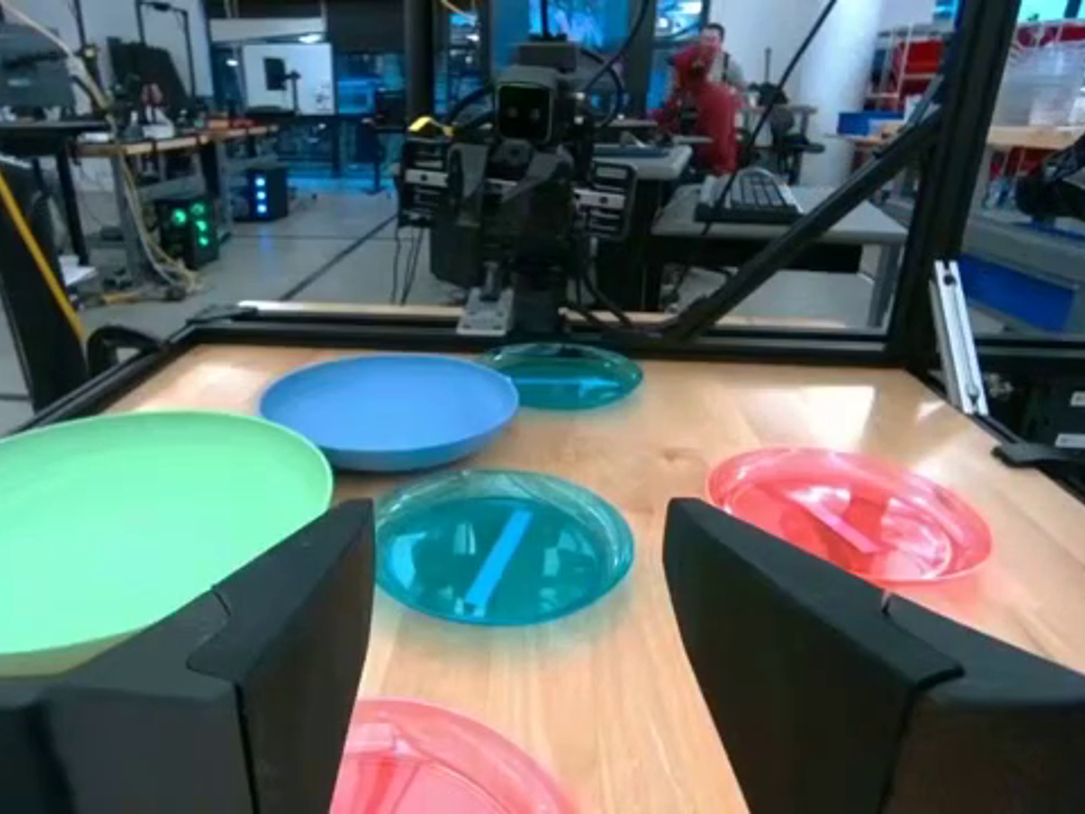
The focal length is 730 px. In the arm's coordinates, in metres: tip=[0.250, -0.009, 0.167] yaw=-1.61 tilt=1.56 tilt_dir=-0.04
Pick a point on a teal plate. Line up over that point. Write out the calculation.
Teal plate: pixel (505, 546)
Where the gripper would land: below the image
Offset right in the image ≈ 0.018 m
Offset up in the image ≈ 0.280 m
Image right, in the arm's axes = (cos(yaw), sin(yaw)) = (cos(-1.61), sin(-1.61)) = (-0.039, -0.999)
Image up, in the arm's axes = (-sin(yaw), cos(yaw)) = (0.999, -0.039)
Move = offset right × image right + offset up × image up = 0.018 × (-0.039, -0.999) + 0.280 × (0.999, -0.039) = (0.279, -0.029) m
New position = tip + move = (0.250, -0.009) + (0.279, -0.029) = (0.529, -0.038) m
Distance to move = √(0.279² + (-0.029)²) = 0.281 m
Lined up before the move (within 0.02 m)? 0.281 ≥ 0.02, so no
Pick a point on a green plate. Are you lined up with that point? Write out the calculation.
Green plate: pixel (57, 534)
Where the gripper would land: below the image
Offset right in the image ≈ -0.253 m
Offset up in the image ≈ 0.290 m
Image right, in the arm's axes = (cos(yaw), sin(yaw)) = (cos(-1.61), sin(-1.61)) = (-0.039, -0.999)
Image up, in the arm's axes = (-sin(yaw), cos(yaw)) = (0.999, -0.039)
Move = offset right × image right + offset up × image up = -0.253 × (-0.039, -0.999) + 0.290 × (0.999, -0.039) = (0.300, 0.241) m
New position = tip + move = (0.250, -0.009) + (0.300, 0.241) = (0.550, 0.232) m
Distance to move = √(0.300² + 0.241²) = 0.385 m
Lined up (within 0.02 m)? 0.385 ≥ 0.02, so no
